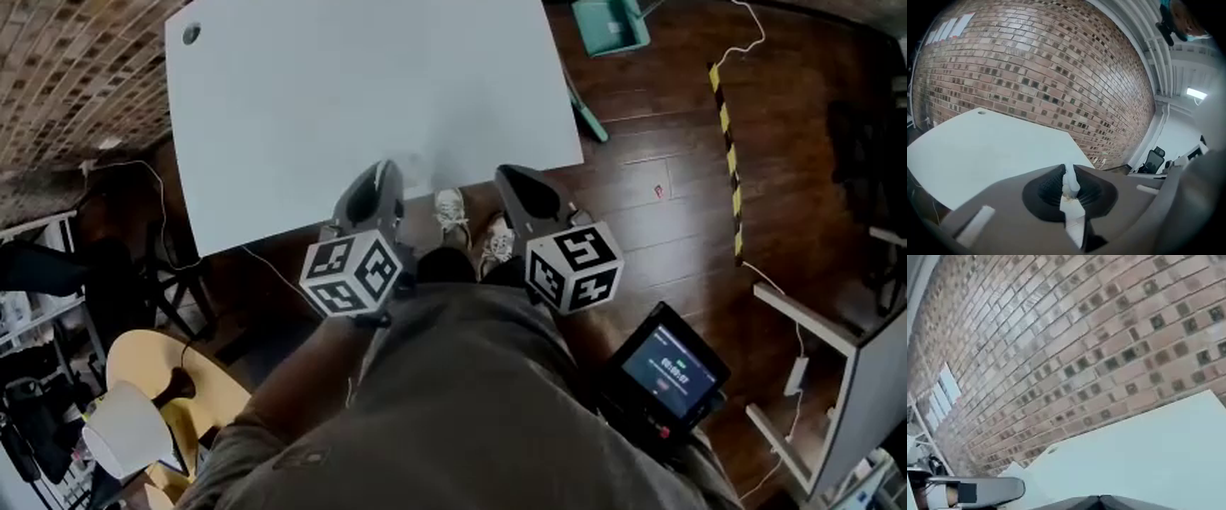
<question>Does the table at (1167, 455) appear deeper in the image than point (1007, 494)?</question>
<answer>yes</answer>
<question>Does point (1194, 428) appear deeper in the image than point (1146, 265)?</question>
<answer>no</answer>
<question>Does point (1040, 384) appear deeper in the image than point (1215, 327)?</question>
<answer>yes</answer>
